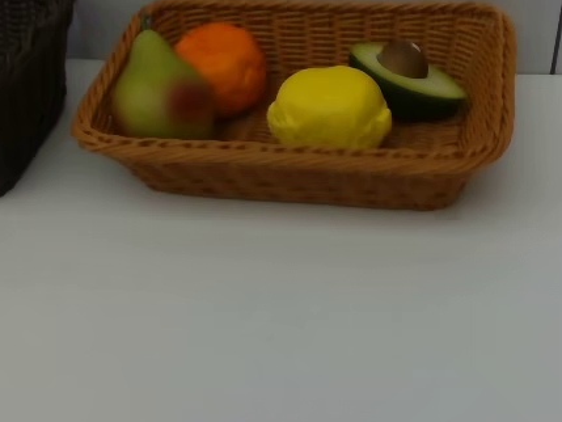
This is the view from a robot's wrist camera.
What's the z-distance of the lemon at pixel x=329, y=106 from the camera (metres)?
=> ~0.531 m
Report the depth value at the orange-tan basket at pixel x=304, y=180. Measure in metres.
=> ~0.534 m
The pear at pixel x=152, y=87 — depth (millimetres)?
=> ~535 mm
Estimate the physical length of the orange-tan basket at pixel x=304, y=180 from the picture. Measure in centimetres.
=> ~29.4 cm
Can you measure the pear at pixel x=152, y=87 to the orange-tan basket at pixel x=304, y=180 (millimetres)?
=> ~120 mm
